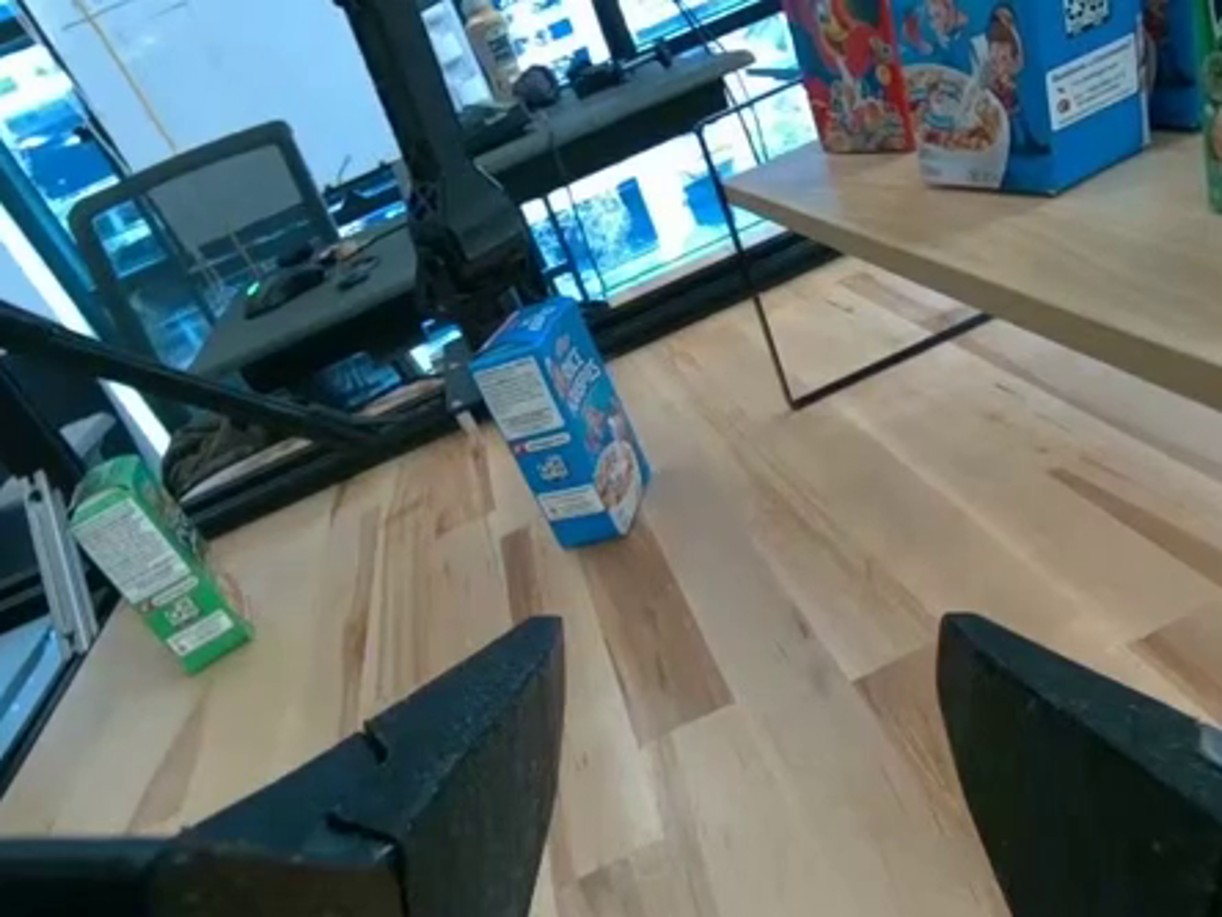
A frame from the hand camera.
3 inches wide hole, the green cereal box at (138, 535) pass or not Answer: Yep
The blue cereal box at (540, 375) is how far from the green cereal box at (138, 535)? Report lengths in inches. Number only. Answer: 10.3
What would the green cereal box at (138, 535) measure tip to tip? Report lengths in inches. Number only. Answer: 5.2
